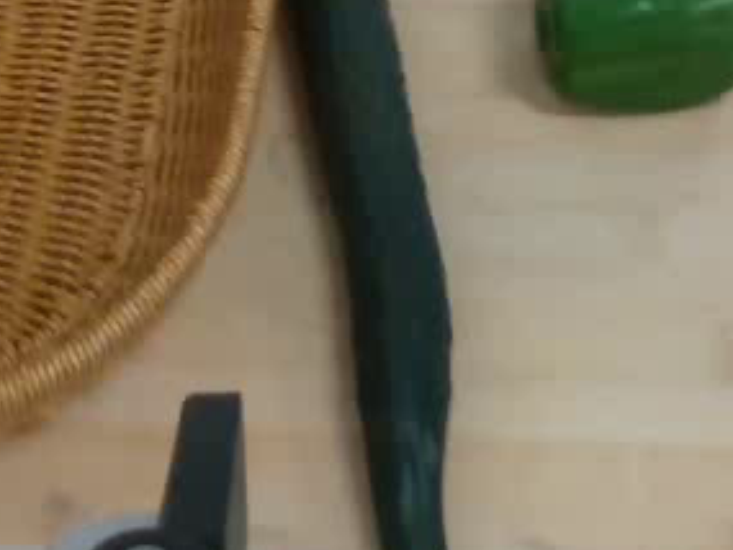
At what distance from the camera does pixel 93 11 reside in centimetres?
63.0

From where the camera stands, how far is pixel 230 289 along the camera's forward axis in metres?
0.581

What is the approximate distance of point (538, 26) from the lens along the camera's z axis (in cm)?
61.1

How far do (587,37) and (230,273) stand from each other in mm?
161

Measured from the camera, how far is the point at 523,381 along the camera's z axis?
1.861 ft

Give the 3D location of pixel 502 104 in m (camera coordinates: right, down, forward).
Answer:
(0.055, -0.069, 0.623)

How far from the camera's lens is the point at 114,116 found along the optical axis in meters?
0.607

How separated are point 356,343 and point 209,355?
58 mm

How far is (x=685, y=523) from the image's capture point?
54.3cm

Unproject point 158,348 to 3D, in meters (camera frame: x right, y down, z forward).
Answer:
(-0.077, 0.027, 0.569)

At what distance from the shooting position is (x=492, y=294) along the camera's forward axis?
0.583m

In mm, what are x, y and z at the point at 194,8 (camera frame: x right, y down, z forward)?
(-70, -109, 631)

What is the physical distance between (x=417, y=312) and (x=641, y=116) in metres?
0.143

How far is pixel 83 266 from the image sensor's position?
57.6cm

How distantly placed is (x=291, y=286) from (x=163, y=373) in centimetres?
5.9

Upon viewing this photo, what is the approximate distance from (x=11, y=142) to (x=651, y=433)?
0.266 metres

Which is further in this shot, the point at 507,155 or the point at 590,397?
the point at 507,155

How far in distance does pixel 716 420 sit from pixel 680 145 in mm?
116

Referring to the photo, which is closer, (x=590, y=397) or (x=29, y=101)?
(x=590, y=397)

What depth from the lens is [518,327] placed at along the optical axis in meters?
0.577
